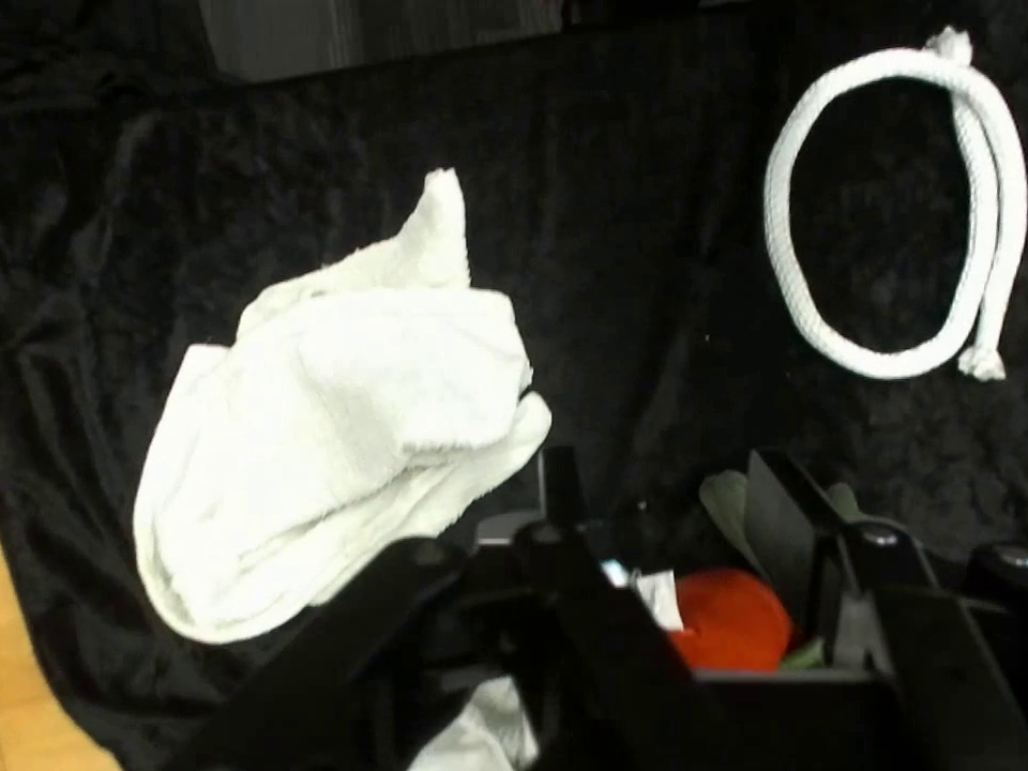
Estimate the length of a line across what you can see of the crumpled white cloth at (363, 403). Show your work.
Physical size ~ 23.0 cm
Edges: (136, 563), (510, 300)
Apparent size = sqrt((510 - 136)**2 + (563 - 300)**2) = 457 px
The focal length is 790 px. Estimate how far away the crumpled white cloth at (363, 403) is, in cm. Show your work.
Depth = focal length * physical size / apparent size = 790 * 23.0 / 457 = 39.8 cm
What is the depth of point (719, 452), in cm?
43.6
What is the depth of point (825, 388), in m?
0.441
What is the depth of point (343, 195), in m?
0.427
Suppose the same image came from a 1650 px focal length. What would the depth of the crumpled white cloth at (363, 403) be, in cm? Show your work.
Depth = focal length * physical size / apparent size = 1650 * 23.0 / 457 = 83.0 cm
